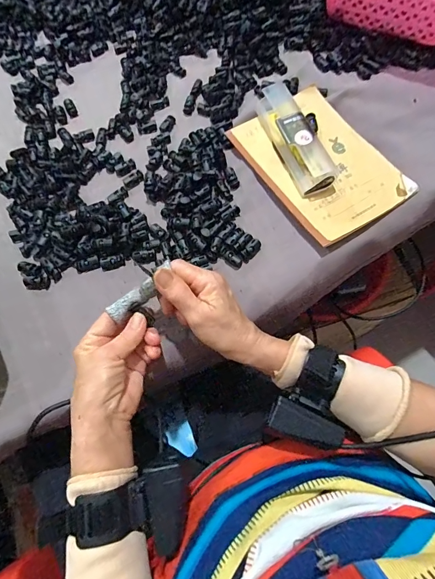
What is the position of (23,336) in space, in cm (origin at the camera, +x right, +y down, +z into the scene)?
(-21.1, 5.1, 38.1)

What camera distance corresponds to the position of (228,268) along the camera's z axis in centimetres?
40.9

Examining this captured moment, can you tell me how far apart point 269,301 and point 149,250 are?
0.151 meters

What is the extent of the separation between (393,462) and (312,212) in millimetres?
278

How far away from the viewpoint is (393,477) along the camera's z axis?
0.329 m

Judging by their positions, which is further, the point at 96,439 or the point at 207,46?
the point at 207,46

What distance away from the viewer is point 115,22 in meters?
0.556

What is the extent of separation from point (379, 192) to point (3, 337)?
0.462 metres

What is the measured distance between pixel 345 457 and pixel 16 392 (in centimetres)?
33.3

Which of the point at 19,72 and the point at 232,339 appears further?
the point at 19,72

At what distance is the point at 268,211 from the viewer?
439 millimetres

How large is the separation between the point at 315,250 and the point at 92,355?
26.9cm

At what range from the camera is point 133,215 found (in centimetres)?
42.4

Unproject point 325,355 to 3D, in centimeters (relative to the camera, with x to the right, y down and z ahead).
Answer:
(10.2, 6.2, 32.8)

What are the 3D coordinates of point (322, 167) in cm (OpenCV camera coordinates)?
(12.5, -14.5, 41.6)

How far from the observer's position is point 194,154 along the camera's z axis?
45.4 centimetres

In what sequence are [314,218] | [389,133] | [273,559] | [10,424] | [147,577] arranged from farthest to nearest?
[389,133] → [314,218] → [10,424] → [147,577] → [273,559]

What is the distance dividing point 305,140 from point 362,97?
0.141 meters

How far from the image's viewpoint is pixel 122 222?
0.413 metres

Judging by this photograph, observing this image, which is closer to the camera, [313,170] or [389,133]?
[313,170]

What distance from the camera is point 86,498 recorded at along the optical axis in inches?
10.66

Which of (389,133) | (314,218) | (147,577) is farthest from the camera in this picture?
(389,133)

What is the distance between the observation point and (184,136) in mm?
473
